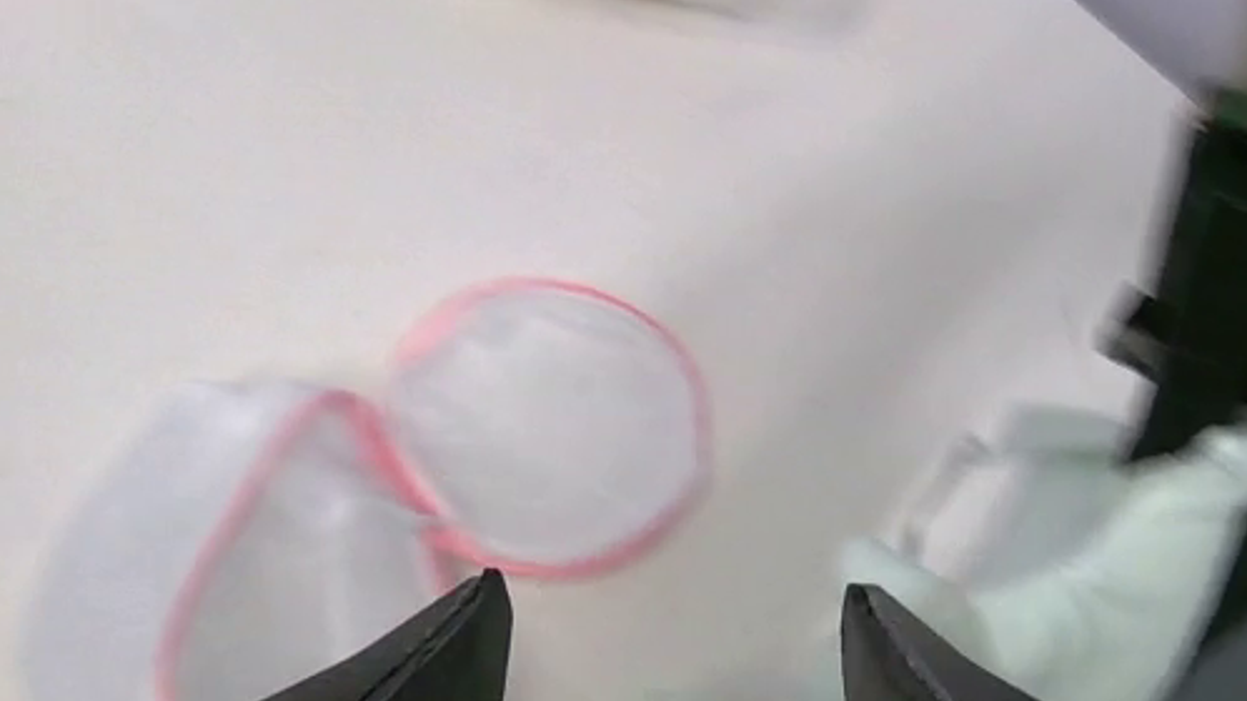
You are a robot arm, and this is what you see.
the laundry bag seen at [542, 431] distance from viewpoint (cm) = 51.2
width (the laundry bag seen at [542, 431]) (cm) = 16.4
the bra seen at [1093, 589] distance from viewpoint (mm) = 182
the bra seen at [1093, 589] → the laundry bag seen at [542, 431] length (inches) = 14.5
